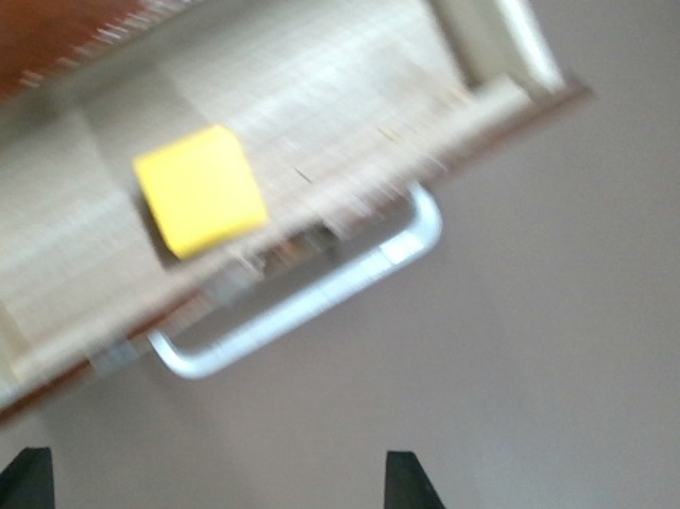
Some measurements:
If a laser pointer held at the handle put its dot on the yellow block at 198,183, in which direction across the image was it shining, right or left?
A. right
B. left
B.
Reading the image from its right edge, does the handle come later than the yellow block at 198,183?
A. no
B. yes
A.
